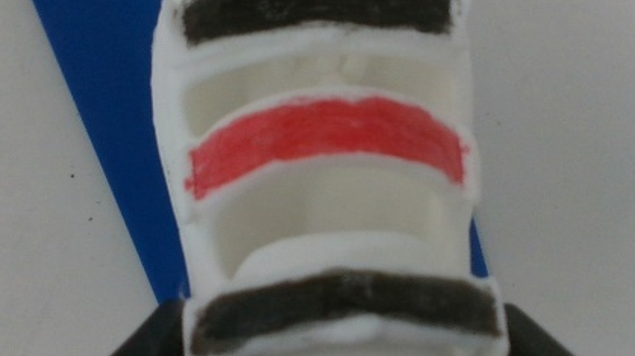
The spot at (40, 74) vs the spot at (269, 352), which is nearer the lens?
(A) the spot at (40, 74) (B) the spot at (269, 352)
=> B
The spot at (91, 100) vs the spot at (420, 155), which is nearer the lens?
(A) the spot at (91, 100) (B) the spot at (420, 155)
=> B
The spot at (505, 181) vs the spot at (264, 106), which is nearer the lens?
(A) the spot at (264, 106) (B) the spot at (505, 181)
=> A
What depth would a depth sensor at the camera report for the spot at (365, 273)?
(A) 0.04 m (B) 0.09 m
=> B
